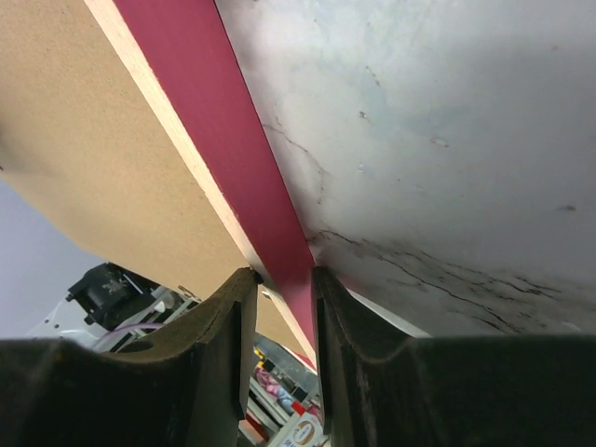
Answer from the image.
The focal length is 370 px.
Q: Can you tell how far pixel <99, 274> is from the camera, in inches?
A: About 20.8 in
Q: Next: pixel <369, 245> or pixel <157, 32>, which is closer to the camera?
A: Pixel <157, 32>
Q: Measure the straight-line distance from pixel <157, 32> to pixel <369, 245>. (Unit: inches)
A: About 2.9 in
